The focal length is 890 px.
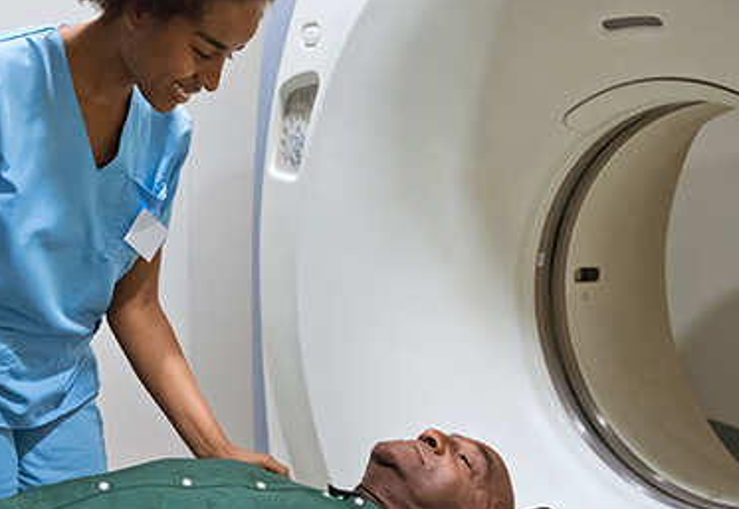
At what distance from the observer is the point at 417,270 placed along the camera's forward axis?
122cm

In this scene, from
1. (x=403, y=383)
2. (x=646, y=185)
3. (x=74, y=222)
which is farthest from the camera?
(x=646, y=185)

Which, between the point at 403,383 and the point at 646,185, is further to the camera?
the point at 646,185

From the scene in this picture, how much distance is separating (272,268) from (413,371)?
245mm

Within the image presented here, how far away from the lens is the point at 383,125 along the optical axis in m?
1.17

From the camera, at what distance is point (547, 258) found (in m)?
1.39

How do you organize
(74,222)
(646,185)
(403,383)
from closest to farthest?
1. (74,222)
2. (403,383)
3. (646,185)

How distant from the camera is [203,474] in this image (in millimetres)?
993

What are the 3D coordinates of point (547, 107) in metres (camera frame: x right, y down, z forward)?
(0.23, -0.19, 1.16)

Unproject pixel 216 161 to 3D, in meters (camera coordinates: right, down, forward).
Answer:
(-0.34, -0.21, 1.96)

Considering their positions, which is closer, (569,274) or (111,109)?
(111,109)

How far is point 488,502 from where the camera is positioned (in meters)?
1.13

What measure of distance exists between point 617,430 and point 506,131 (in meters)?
0.50

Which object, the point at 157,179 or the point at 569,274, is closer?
the point at 157,179

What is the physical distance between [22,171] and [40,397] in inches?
11.1

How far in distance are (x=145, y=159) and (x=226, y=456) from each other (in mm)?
410

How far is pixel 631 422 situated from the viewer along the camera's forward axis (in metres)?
1.41

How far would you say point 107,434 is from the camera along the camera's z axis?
6.48ft

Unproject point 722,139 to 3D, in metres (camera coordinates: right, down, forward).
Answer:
(0.75, -0.25, 1.98)

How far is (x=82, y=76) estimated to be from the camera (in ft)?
3.35

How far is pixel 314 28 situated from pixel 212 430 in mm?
568

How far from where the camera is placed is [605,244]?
1.49 meters

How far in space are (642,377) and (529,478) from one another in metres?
0.41
